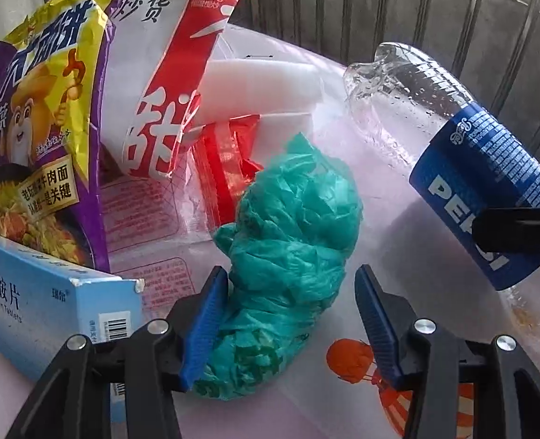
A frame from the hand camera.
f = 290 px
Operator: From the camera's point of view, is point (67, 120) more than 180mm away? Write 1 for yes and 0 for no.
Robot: 0
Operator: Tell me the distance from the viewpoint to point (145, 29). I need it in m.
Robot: 0.123m
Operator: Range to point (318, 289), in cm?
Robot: 10.3cm
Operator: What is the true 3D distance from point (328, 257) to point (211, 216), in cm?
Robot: 7.2cm
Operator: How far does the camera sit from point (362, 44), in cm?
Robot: 82.7cm
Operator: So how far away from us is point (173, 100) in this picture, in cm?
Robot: 12.5cm
